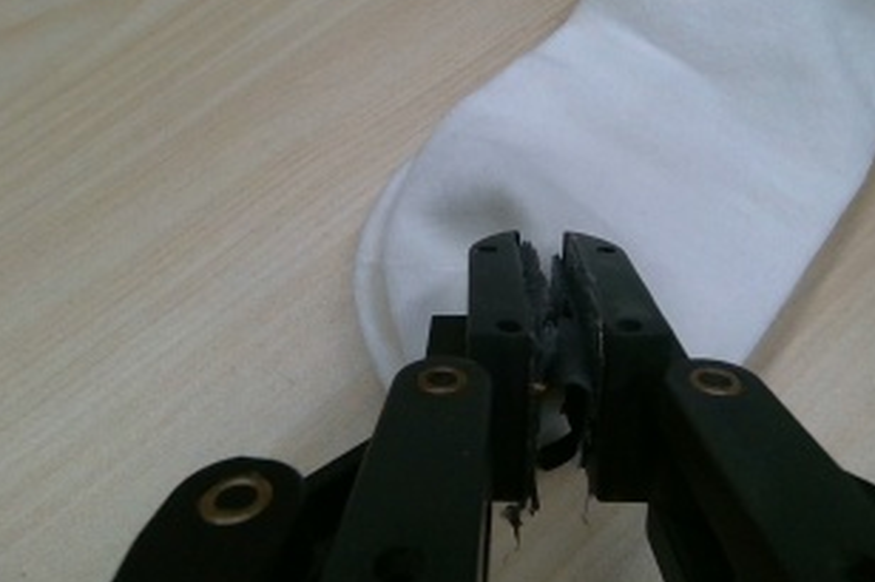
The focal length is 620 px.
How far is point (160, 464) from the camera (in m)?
0.123
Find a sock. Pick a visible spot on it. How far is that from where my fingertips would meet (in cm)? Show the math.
Where the fingertips would meet: pixel (541, 296), depth ~ 11.4 cm
Sock: pixel (674, 134), depth ~ 13.5 cm
Ahead = object depth - fingertip depth = 13.5 - 11.4 = 2.1 cm
Right of the fingertips ~ 3.1 cm
Down from the fingertips ~ -3.4 cm
Total distance = sqrt(ahead**2 + right**2 + down**2) = sqrt(2.1**2 + 3.1**2 + (-3.4)**2) = 5.1 cm
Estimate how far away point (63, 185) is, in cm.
14.9
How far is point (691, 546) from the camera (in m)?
0.066
